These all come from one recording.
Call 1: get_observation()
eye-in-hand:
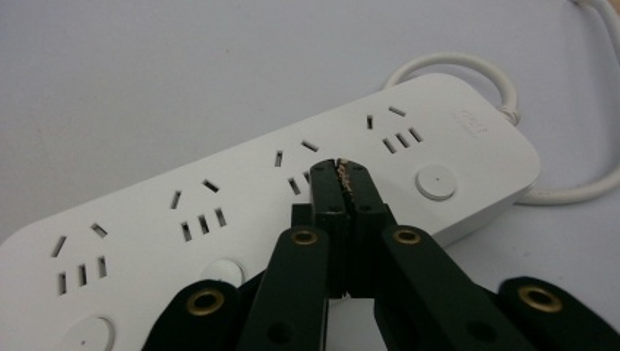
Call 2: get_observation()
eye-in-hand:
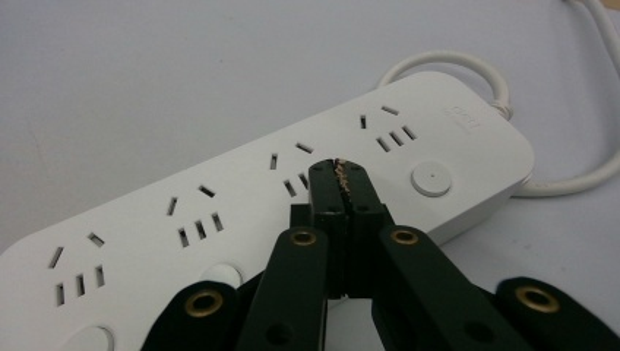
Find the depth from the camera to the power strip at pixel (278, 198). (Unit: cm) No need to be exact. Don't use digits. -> twelve centimetres
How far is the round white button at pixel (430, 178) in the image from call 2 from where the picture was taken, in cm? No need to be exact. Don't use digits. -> twelve centimetres
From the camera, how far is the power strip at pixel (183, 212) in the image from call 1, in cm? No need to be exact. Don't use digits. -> eleven centimetres
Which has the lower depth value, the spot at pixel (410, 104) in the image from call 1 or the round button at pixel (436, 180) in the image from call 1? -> the round button at pixel (436, 180) in the image from call 1
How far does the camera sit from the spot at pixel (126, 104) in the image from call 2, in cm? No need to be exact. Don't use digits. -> twenty centimetres
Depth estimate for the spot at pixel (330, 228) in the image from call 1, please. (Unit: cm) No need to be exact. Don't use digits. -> eight centimetres
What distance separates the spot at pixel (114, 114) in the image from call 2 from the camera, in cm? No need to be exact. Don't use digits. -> twenty centimetres
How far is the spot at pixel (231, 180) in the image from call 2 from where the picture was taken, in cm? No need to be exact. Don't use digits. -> twelve centimetres
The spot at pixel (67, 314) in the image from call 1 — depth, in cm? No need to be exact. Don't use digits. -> ten centimetres
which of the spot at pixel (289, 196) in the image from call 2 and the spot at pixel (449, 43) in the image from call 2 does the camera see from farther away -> the spot at pixel (449, 43) in the image from call 2
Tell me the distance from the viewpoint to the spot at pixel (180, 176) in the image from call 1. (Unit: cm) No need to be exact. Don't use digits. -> twelve centimetres
